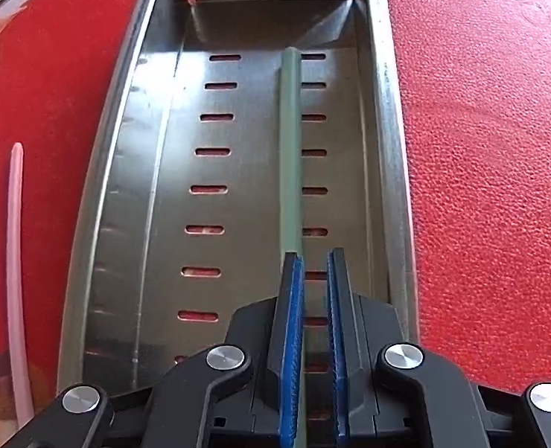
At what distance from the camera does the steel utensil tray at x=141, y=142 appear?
About 15.9 centimetres

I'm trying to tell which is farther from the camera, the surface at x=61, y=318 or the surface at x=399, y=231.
The surface at x=61, y=318

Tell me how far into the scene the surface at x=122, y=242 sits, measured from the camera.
About 14.5 centimetres

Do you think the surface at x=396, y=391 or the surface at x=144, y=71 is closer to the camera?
The surface at x=396, y=391

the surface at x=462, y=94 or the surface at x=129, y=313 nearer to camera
The surface at x=129, y=313

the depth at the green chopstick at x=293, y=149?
About 17.3 centimetres

